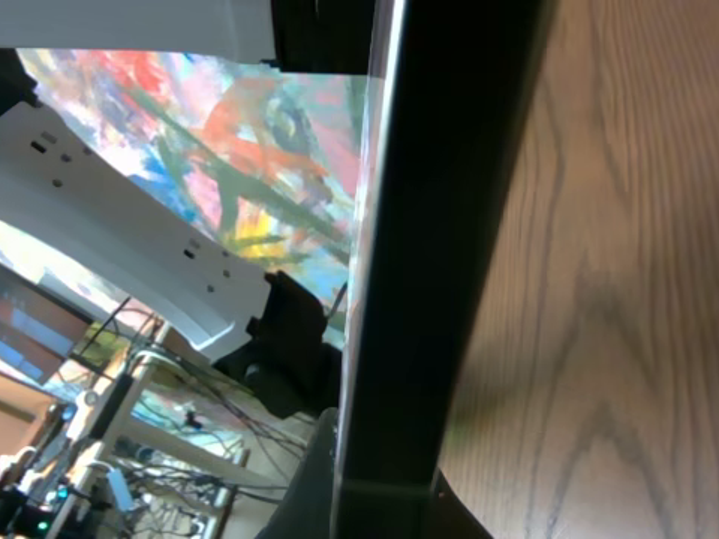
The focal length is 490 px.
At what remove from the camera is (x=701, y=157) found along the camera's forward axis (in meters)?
0.336

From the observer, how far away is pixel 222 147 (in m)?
1.065

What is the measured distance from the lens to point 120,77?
972 millimetres

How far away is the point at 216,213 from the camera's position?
1.257 m

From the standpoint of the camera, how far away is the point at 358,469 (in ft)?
0.190

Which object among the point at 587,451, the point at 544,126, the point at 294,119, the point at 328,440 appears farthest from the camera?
the point at 294,119

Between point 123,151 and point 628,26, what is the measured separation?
42.08 inches

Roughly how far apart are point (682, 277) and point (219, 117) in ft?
2.994

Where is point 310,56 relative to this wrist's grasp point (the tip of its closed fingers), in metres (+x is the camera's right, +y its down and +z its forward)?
(-0.017, -0.116, 0.089)

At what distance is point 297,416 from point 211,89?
76.9 cm

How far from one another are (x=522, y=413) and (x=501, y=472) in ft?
0.136

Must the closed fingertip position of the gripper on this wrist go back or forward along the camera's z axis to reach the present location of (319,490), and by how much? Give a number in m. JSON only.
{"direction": "back", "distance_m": 0.028}

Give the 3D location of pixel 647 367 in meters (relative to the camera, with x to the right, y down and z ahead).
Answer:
(0.168, 0.057, 0.284)

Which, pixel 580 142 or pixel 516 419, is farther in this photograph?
pixel 580 142

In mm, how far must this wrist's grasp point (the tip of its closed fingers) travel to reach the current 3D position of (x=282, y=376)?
274

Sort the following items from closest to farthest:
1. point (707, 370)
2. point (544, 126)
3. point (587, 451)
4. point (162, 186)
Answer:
point (707, 370)
point (587, 451)
point (544, 126)
point (162, 186)

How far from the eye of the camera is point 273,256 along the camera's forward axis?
1341mm

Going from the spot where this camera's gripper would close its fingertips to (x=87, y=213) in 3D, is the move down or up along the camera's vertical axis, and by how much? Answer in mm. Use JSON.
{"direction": "up", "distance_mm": 67}

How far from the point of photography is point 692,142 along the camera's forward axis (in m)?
0.349

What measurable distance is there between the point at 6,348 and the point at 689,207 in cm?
225.2

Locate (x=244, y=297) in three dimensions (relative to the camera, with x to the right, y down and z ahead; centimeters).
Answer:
(-8.1, 2.0, 34.3)

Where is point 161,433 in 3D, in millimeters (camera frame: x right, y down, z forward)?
(-621, 514, 1506)

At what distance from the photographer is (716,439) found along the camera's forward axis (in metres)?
0.239

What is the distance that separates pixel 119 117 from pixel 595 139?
1.001 m

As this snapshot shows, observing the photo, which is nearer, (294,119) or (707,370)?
(707,370)

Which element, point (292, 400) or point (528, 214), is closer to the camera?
point (292, 400)

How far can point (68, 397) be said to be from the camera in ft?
7.889
